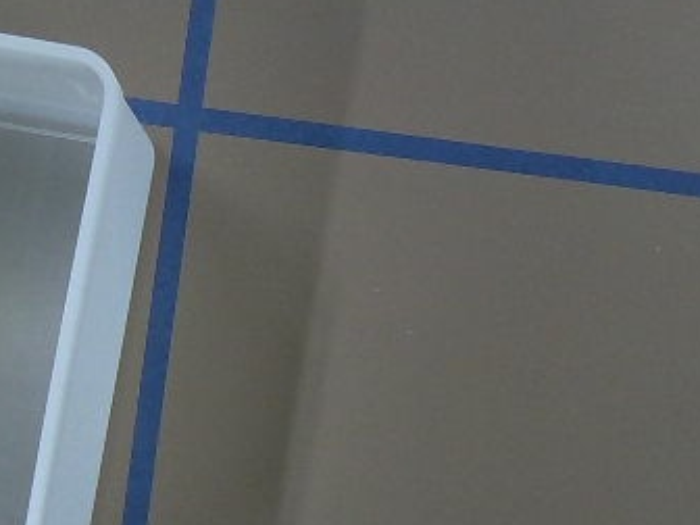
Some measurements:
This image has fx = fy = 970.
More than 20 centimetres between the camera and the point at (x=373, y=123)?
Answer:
yes
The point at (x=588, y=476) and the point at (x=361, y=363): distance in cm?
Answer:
10.6
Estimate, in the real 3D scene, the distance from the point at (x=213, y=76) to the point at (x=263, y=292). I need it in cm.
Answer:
9.1
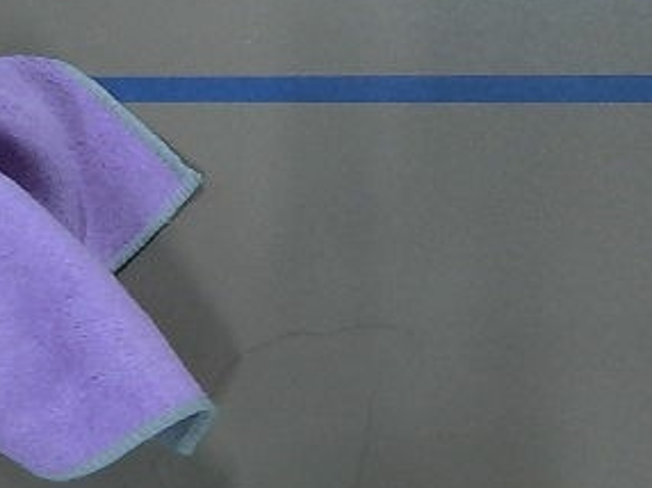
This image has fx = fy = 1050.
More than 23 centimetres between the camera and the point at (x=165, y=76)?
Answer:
yes
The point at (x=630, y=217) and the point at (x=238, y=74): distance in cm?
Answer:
15.7
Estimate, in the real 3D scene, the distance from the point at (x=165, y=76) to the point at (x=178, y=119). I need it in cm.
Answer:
1.8
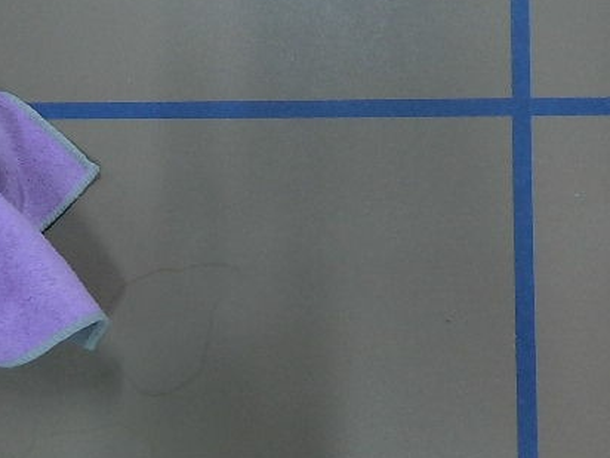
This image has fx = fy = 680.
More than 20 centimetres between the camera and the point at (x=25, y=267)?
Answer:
yes
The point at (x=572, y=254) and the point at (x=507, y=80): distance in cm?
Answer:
10.0
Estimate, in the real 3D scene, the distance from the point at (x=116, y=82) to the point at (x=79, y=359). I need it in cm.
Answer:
16.1
